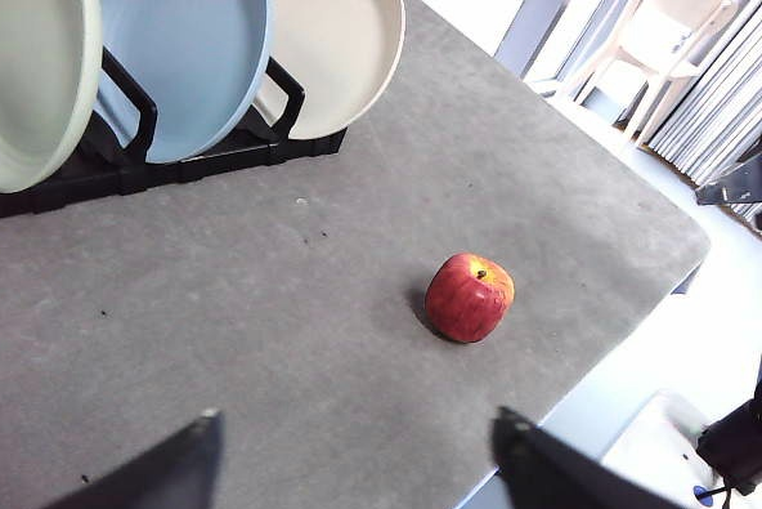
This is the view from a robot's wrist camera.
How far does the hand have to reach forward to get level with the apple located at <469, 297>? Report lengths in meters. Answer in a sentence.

Ignoring sideways offset, the apple located at <469, 297> is ahead of the fingertips along the approach axis by 0.331 m.

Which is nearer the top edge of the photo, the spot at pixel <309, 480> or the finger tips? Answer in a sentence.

The finger tips are closer to the top edge than the spot at pixel <309, 480>.

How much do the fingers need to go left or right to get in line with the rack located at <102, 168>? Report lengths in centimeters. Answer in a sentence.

The lateral shift required before the jaws line up with the rack located at <102, 168> is 20.8 cm to the left.

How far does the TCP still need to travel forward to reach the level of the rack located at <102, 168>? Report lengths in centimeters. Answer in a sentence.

Counting only the direction the gripper points, the rack located at <102, 168> is ahead of the jaw tips by 37.0 cm.

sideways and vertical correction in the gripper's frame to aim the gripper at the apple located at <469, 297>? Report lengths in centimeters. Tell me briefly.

Shift 8.9 cm to the right and 8.4 cm down.

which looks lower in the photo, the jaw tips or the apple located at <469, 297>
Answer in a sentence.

The jaw tips are lower in the photo.

